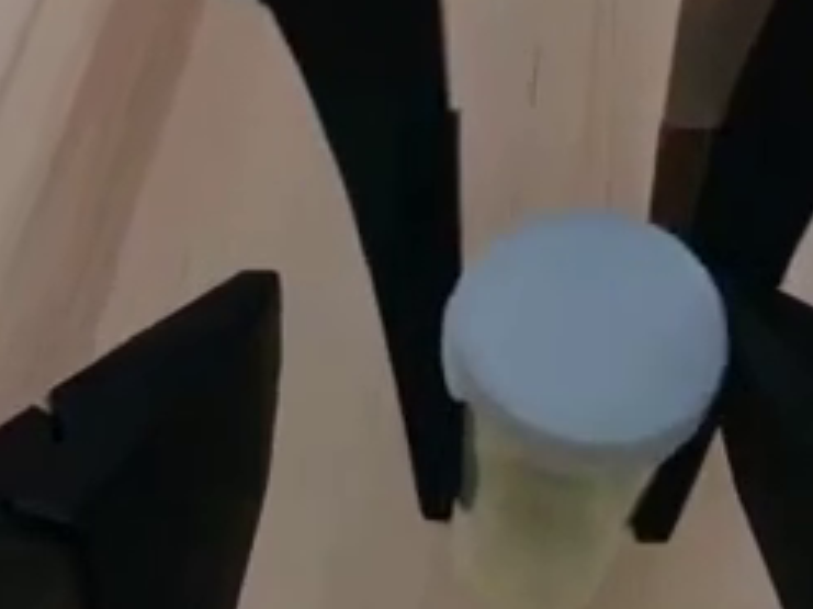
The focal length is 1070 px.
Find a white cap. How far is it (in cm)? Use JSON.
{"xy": [584, 327], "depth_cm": 10.0}
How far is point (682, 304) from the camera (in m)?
0.10
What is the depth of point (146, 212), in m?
0.28
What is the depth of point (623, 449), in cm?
9.4
